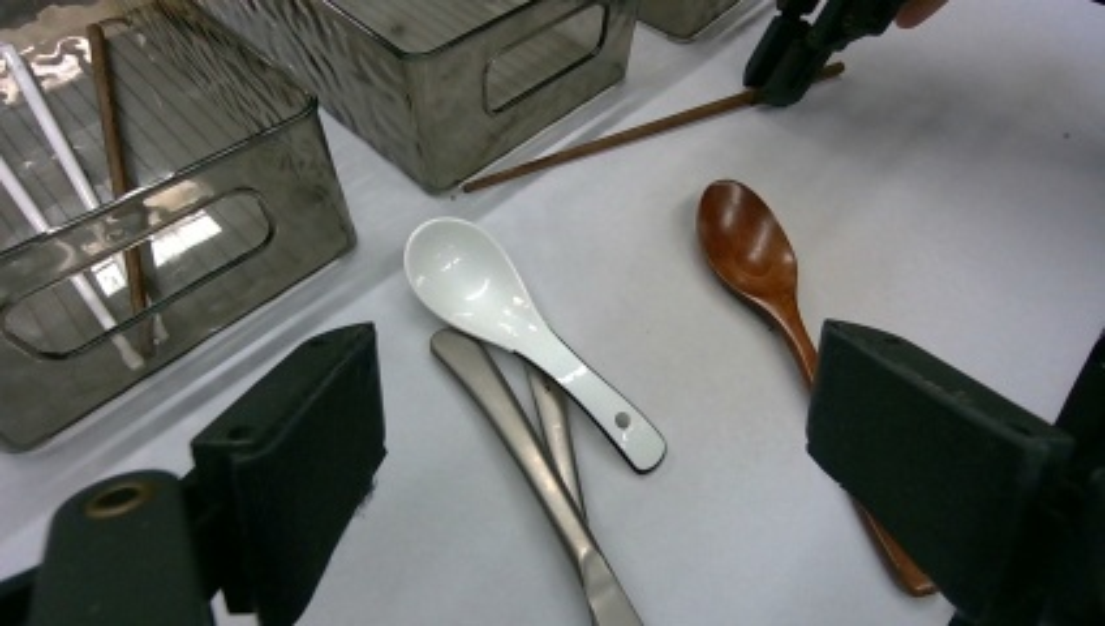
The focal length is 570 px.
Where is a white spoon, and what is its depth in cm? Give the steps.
Position in the image: (462, 275)
Opposite edges: (416, 229), (652, 465)
Size in pixels = sqrt((652 - 416)^2 + (465 - 229)^2) = 334 px
Actual size ≈ 13.5 cm
Distance = focal length * actual size / size in pixels = 570 * 13.5 / 334 = 23.0 cm
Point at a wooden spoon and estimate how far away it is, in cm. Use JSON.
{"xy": [741, 238], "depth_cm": 25.2}
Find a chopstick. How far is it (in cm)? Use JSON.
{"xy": [746, 97], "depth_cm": 33.0}
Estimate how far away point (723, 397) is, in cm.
22.9
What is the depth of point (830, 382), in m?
0.09
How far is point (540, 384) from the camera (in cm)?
22.3
